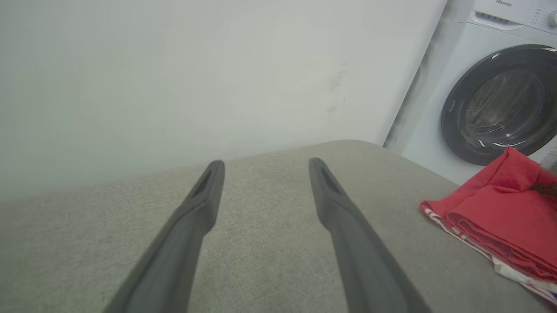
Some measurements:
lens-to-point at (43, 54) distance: 28.3 cm
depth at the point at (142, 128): 40.4 cm
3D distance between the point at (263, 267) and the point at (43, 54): 41.0 cm
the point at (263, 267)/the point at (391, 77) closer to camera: the point at (263, 267)
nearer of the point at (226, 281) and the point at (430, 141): the point at (226, 281)
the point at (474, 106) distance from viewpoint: 84.7 cm
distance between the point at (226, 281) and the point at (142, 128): 35.2 cm
